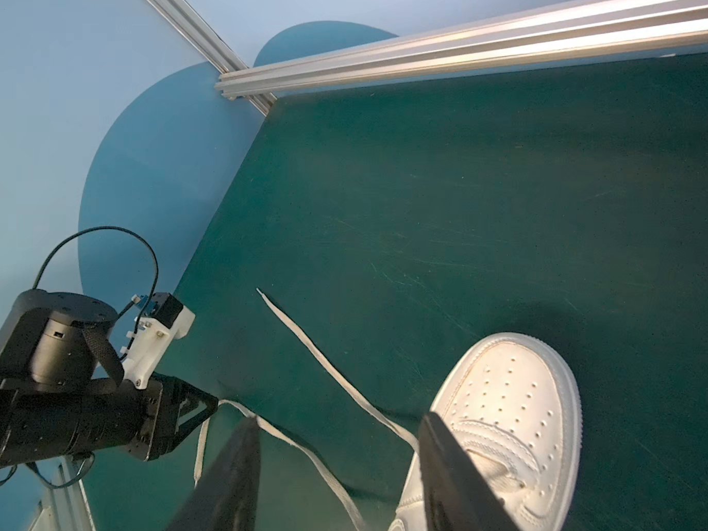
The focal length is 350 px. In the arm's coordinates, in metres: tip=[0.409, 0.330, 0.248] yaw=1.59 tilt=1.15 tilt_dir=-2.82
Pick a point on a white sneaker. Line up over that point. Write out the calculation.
White sneaker: at (506, 402)
Where the gripper would land: (482, 457)
Error right in the image ≈ 0.019 m
Error up in the image ≈ 0.028 m
Image right, in the arm's axes = (cos(yaw), sin(yaw)) = (cos(1.59), sin(1.59)) = (-0.019, 1.000)
Image up, in the arm's axes = (-sin(yaw), cos(yaw)) = (-1.000, -0.019)
Move = error right × image right + error up × image up = 0.019 × (-0.019, 1.000) + 0.028 × (-1.000, -0.019) = (-0.028, 0.018) m
New position = tip + move = (0.409, 0.330) + (-0.028, 0.018) = (0.381, 0.348) m
Length of the move = √((-0.028)² + 0.018²) = 0.033 m
Lined up already (within 0.02 m)? 0.033 ≥ 0.02, so no
